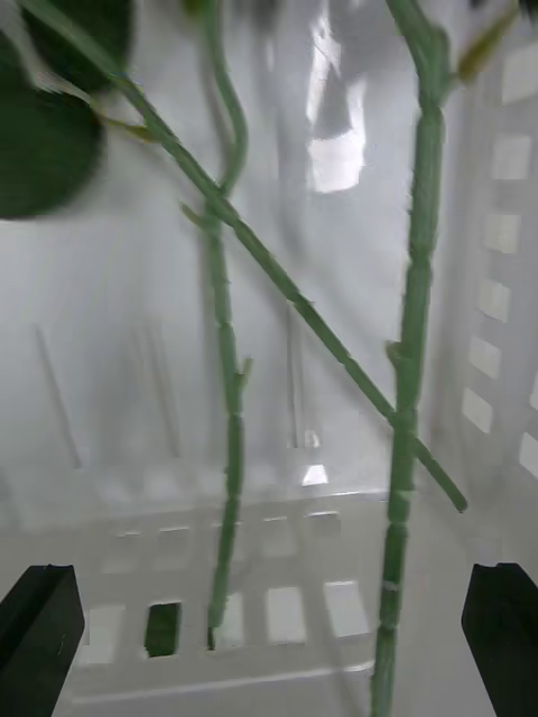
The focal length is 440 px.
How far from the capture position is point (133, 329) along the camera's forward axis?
0.185m

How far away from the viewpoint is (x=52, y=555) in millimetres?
208

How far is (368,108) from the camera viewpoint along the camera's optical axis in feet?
0.526

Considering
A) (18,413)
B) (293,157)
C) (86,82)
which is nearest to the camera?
(86,82)

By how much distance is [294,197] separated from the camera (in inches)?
6.71

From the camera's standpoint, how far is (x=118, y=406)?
0.199m

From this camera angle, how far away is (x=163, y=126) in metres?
0.156

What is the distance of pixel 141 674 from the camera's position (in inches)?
6.43

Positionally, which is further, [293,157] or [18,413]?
[18,413]

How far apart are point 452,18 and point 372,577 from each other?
0.716 ft

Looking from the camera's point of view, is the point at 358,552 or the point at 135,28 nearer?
the point at 135,28

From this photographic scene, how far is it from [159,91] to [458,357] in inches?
6.40

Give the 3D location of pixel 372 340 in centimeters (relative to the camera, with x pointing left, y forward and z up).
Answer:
(-4.9, 19.7, 0.9)

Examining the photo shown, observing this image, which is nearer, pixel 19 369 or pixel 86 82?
pixel 86 82

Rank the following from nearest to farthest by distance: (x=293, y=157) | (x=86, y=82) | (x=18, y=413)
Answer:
(x=86, y=82), (x=293, y=157), (x=18, y=413)

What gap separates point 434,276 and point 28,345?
175 mm

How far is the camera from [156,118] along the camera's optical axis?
0.153 m

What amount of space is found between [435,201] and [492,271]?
36 mm

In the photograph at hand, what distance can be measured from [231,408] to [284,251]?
0.245ft

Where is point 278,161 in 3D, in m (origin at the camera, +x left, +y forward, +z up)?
(-0.006, 0.165, 0.075)

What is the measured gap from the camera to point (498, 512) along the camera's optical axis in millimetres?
184

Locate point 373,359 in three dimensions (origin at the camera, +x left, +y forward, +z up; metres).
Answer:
(-0.050, 0.201, 0.000)

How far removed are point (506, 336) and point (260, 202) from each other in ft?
0.352
